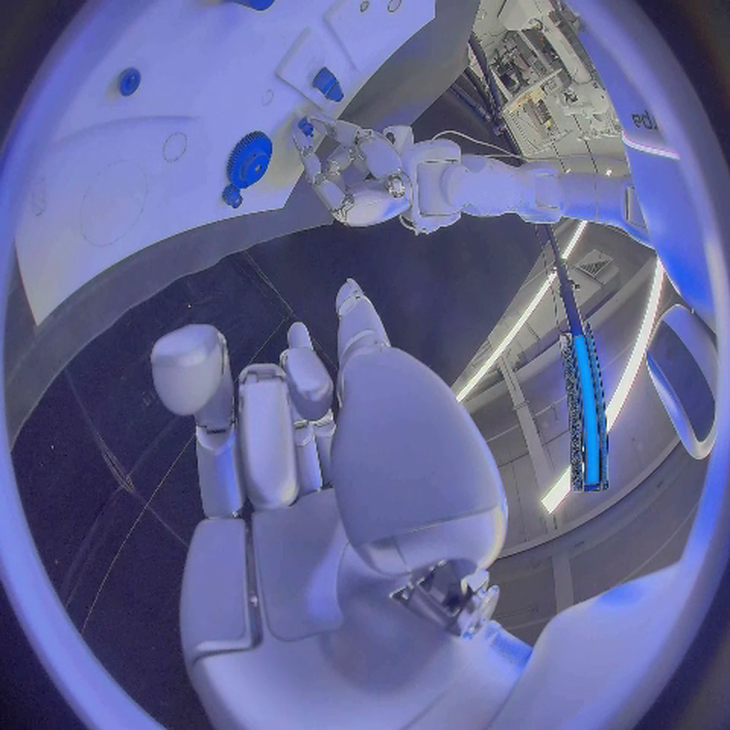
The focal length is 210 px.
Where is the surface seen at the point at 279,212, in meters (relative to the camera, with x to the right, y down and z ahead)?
(-0.163, -0.251, 0.361)

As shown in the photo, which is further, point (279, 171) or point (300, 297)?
point (300, 297)

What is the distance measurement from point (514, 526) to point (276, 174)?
2.549 meters

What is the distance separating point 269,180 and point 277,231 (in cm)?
17.2

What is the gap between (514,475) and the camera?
1.718m

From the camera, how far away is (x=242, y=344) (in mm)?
762

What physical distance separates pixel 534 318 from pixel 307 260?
352.8 centimetres

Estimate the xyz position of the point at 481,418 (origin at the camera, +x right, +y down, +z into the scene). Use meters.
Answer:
(1.644, 0.590, 2.409)

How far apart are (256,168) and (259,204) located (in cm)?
11.0

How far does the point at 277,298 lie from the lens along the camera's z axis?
90.7 cm

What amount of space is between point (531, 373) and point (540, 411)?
0.589 metres

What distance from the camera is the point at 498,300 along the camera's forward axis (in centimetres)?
105.1

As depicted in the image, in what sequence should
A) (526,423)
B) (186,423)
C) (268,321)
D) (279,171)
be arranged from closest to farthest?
(279,171) < (186,423) < (268,321) < (526,423)

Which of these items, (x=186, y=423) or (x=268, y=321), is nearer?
(x=186, y=423)

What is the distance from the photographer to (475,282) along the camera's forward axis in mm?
997

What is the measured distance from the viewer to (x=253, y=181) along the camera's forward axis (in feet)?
0.647

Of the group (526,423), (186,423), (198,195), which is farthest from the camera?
(526,423)

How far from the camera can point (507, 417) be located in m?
2.057

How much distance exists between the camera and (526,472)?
161.3 cm

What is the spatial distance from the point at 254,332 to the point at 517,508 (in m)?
2.515

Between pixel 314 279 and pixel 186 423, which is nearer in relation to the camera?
pixel 186 423

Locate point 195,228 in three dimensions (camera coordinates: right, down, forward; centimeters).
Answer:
(-20.7, -13.8, 19.1)

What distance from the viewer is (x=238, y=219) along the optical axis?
0.261 meters
